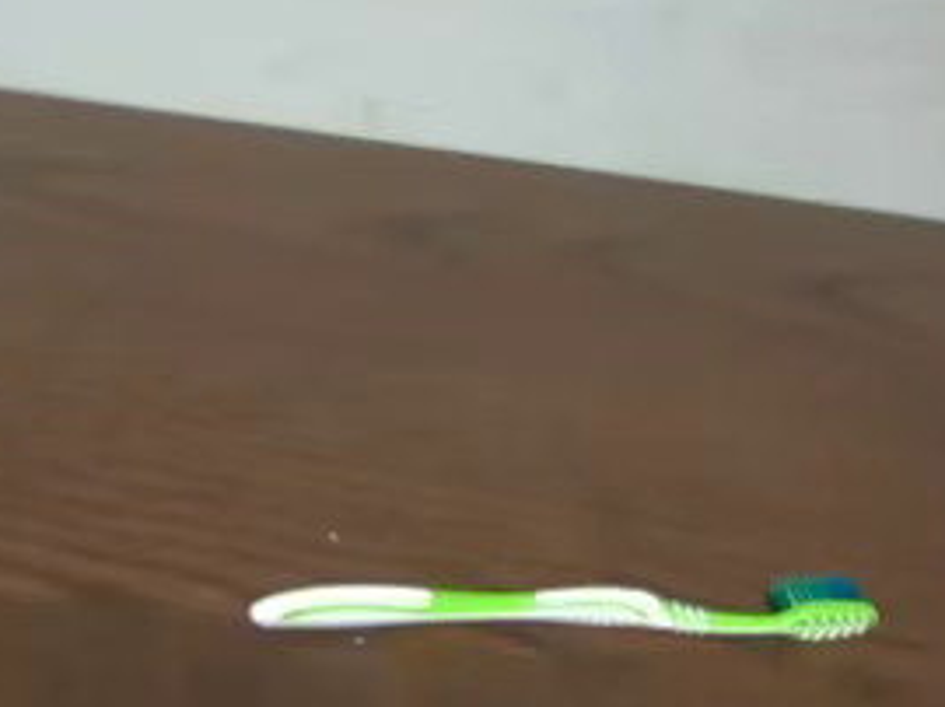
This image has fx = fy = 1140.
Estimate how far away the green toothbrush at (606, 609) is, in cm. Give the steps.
Actual size ≈ 18.8 cm
Opposite edges: (253, 609), (873, 609)
Size in the image = 873 − 253 = 620 px
Distance from the camera = focal length × actual size / size in the image = 1140 × 18.8 / 620 = 34.6 cm
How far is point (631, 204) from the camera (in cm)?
58.8
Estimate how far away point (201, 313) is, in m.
0.449
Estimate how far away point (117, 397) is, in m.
0.398
